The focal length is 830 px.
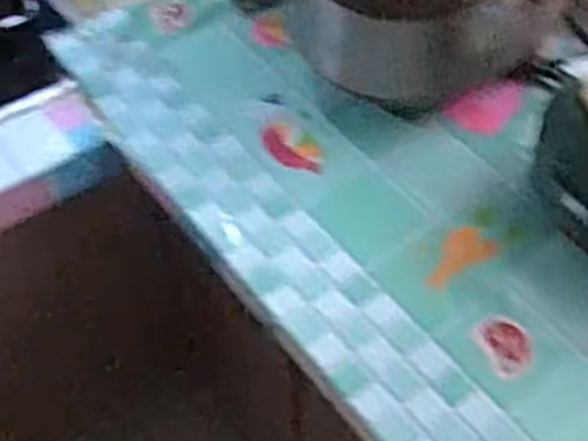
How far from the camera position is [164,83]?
101.9 cm

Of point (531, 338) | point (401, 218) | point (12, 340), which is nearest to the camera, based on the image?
point (531, 338)

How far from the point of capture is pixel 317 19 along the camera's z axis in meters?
0.889

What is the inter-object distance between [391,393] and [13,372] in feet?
2.818

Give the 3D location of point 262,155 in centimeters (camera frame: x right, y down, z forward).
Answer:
(-3.5, -7.4, 94.9)

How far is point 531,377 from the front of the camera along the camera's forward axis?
0.777m

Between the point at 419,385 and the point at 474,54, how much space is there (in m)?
0.381

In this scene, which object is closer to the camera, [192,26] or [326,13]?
[326,13]

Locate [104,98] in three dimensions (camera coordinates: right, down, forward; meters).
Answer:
(-0.223, -0.146, 1.011)

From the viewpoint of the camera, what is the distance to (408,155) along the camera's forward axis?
0.943 meters

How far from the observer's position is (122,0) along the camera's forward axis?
44.50 inches

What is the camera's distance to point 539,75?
3.120 ft

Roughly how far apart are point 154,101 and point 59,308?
569 millimetres

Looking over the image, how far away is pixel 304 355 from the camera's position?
2.617ft

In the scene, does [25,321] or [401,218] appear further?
[25,321]

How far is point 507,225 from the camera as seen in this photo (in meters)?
0.864

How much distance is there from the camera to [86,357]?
145.5 cm

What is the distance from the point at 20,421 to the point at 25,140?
2.088ft

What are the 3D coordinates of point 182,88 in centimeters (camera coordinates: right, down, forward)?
(-13.3, -15.9, 101.4)

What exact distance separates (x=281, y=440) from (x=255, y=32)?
73.4cm

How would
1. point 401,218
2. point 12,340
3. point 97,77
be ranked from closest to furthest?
point 401,218
point 97,77
point 12,340

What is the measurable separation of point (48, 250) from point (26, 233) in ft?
0.144

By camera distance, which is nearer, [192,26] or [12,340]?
[192,26]
